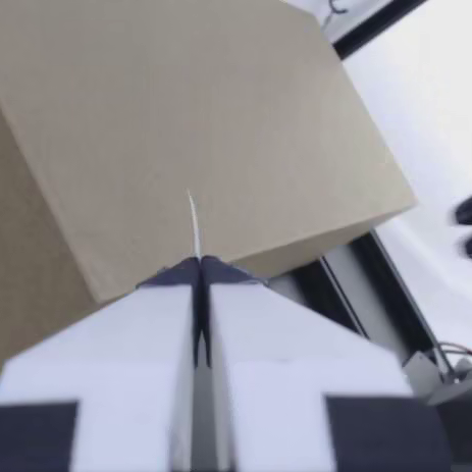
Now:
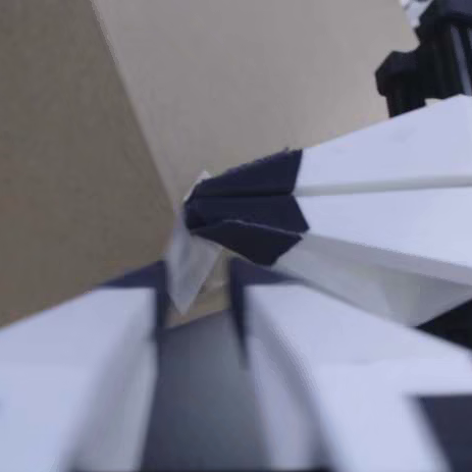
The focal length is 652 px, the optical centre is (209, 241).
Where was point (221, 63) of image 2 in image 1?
[113, 97]
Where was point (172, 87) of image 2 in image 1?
[60, 123]
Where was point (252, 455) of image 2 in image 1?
[197, 458]
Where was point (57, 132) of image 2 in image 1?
out of view
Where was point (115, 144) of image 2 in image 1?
[8, 179]
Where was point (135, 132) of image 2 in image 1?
[23, 167]
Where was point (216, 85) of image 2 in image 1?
[107, 117]
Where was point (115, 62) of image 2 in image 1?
[1, 107]
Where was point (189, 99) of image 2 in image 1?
[78, 133]
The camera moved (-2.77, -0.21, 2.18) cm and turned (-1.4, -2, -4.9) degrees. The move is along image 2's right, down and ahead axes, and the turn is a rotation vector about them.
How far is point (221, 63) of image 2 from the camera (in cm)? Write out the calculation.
Match in image 1: (113, 97)
Lens distortion: small
Corrected for the turn = (113, 97) rotated by (1.4, 2, 4.9) degrees = (149, 74)
Parallax in x = 149 - 221 = -72 px
Pixels from centre = 149 - 209 = -60 px
Depth = (focal length · move right - pixels from centre · move ahead) / parallax = (652 · (-2.77) - (-60) · 2.18) / (-72) = (-1806.04 - (-130.8)) / (-72) = -1675.24 / (-72) = 23.3 cm
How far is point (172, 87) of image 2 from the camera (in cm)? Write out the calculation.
Match in image 1: (60, 123)
Lens distortion: small
Corrected for the turn = (60, 123) rotated by (1.4, 2, 4.9) degrees = (94, 96)
Parallax in x = 94 - 172 = -78 px
Pixels from centre = 94 - 209 = -115 px
Depth = (focal length · move right - pixels from centre · move ahead) / parallax = (652 · (-2.77) - (-115) · 2.18) / (-78) = (-1806.04 - (-250.7)) / (-78) = -1555.34 / (-78) = 19.9 cm
